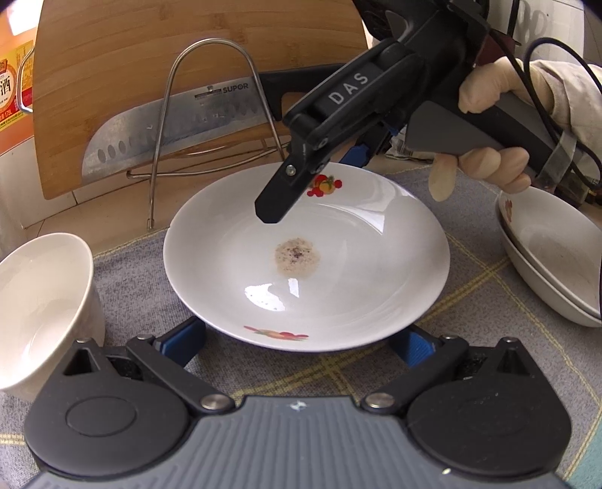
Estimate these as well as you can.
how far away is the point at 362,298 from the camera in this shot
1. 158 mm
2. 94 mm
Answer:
1.
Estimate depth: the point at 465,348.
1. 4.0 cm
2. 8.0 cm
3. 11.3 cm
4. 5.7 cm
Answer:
2.
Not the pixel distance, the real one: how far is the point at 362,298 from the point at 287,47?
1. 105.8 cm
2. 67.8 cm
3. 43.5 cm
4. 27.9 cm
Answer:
4.
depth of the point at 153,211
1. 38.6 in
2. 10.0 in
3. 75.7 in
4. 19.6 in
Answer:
2.
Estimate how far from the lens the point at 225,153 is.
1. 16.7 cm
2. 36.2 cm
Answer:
2.
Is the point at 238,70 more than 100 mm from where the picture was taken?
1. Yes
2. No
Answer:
1.
